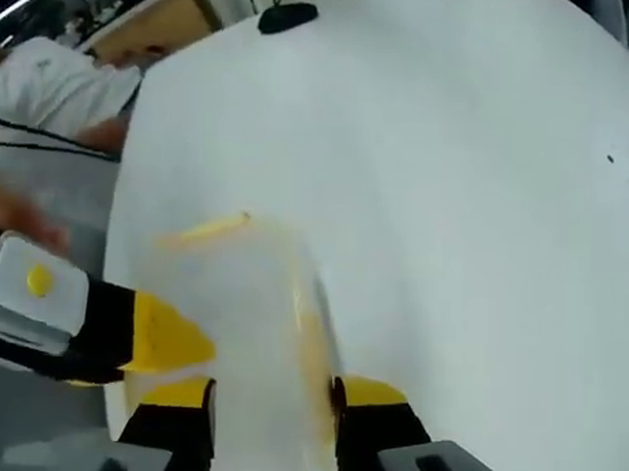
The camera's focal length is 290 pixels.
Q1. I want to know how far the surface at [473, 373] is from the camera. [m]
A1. 0.159 m.

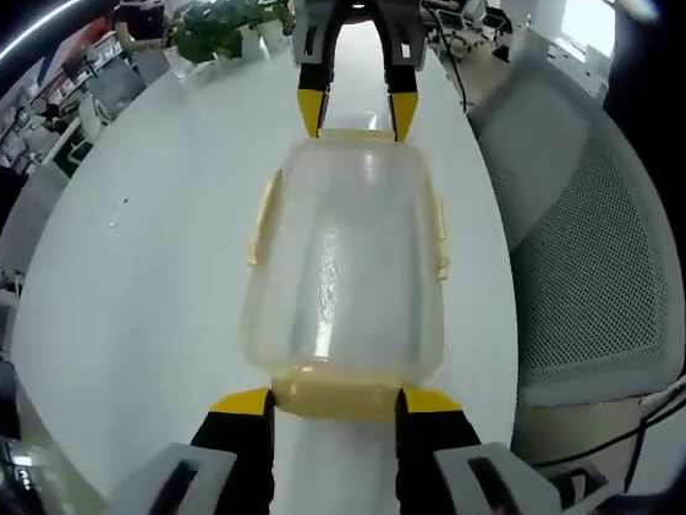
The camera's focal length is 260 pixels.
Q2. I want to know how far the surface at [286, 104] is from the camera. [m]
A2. 0.406 m.

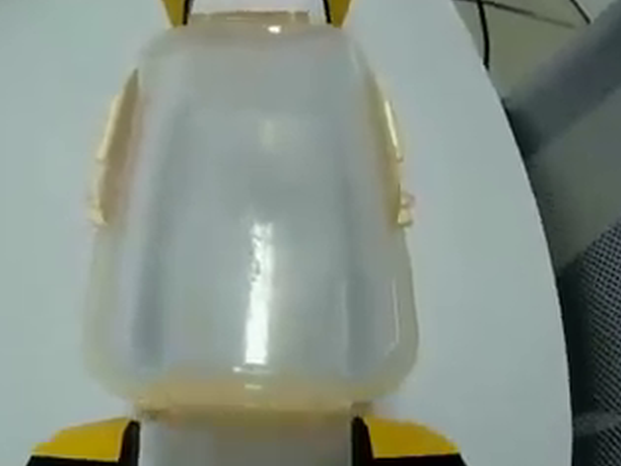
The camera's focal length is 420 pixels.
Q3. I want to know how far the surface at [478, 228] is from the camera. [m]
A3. 0.232 m.

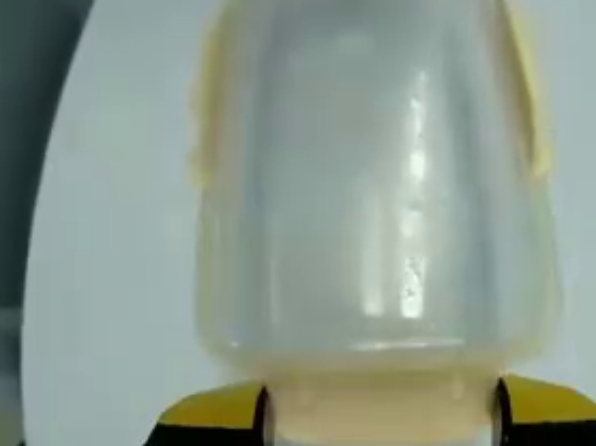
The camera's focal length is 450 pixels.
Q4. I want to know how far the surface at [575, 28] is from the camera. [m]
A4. 0.223 m.

